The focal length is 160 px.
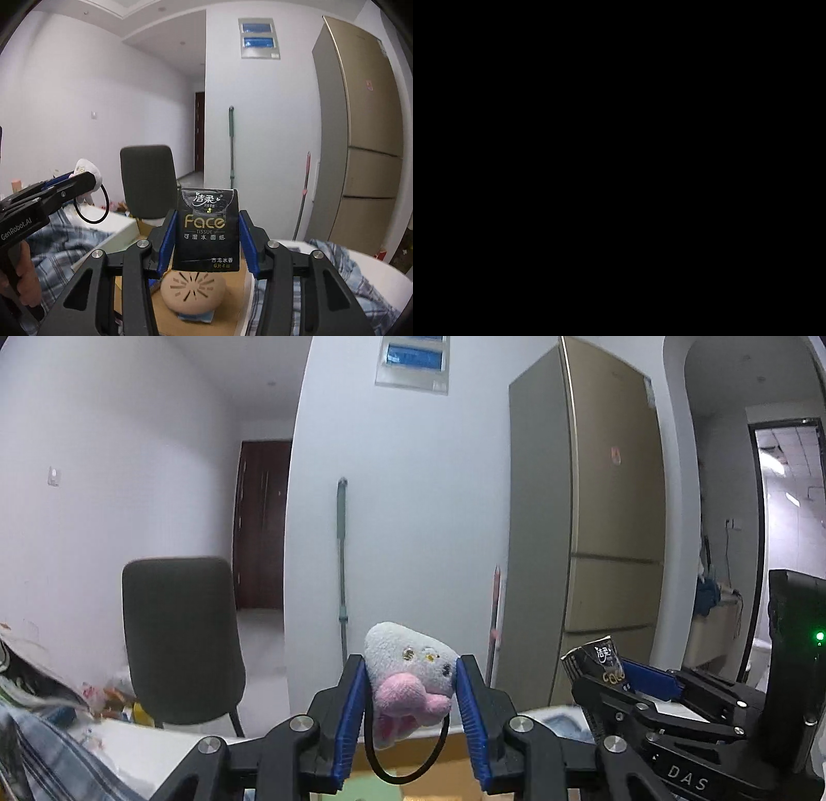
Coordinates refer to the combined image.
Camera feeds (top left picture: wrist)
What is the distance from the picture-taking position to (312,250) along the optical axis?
10.13 inches

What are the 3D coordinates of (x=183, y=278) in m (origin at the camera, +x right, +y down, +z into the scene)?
(-0.028, 0.137, 0.170)

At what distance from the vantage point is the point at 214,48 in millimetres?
1103

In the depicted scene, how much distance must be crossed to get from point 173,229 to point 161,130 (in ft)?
9.626

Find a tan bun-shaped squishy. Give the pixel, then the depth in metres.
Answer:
(193, 292), 0.151 metres

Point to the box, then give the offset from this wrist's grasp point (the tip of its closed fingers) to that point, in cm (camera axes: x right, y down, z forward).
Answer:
(240,289), offset (5.1, 13.8, 5.6)

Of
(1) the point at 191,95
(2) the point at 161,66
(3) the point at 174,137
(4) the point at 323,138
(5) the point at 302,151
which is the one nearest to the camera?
(4) the point at 323,138

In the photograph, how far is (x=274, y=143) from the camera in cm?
112.2

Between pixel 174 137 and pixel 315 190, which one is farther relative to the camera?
pixel 174 137

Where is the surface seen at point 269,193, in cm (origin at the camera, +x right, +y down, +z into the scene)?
(51.7, 16.6, 120.3)

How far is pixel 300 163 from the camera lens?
107.1 centimetres

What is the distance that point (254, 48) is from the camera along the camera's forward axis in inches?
38.98

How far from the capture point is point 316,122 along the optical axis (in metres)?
0.965

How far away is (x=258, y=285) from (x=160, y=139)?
2880mm

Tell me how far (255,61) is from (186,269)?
1415mm

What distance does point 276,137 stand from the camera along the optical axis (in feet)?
3.628

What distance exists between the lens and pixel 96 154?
154.2 cm

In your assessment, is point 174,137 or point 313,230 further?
point 174,137

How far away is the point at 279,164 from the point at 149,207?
1.025 meters
